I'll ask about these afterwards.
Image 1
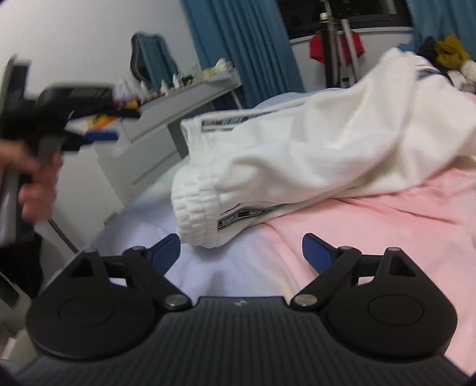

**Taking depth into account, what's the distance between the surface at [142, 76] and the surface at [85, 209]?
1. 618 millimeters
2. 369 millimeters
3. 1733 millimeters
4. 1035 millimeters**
4. 1035 millimeters

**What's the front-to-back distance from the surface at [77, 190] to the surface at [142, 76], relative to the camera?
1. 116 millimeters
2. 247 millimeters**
2. 247 millimeters

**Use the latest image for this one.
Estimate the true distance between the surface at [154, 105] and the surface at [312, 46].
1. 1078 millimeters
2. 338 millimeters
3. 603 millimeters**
1. 1078 millimeters

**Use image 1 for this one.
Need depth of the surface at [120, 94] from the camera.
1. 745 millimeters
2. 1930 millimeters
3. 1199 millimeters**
3. 1199 millimeters

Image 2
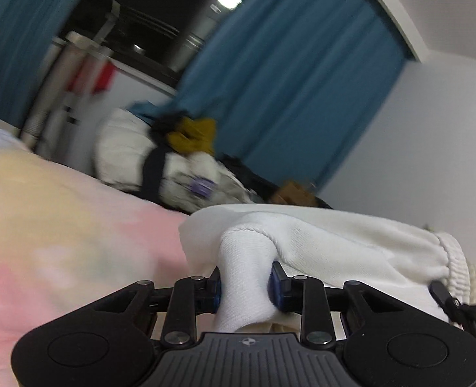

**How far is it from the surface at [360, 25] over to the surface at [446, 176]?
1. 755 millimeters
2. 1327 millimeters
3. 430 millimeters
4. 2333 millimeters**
2. 1327 millimeters

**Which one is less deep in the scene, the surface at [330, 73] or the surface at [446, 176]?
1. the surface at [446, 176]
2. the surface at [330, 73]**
1. the surface at [446, 176]

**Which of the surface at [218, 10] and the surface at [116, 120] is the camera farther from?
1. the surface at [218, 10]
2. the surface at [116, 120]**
1. the surface at [218, 10]

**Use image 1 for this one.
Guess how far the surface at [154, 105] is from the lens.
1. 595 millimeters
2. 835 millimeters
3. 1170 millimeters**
3. 1170 millimeters

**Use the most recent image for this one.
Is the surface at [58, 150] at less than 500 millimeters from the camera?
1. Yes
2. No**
2. No

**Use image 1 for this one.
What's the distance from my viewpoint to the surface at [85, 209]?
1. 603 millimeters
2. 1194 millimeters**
2. 1194 millimeters

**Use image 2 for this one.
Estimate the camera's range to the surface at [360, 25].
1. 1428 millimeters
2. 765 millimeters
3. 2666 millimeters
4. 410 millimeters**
1. 1428 millimeters

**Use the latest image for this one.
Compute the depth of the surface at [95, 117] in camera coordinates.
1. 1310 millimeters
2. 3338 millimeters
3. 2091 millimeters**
1. 1310 millimeters

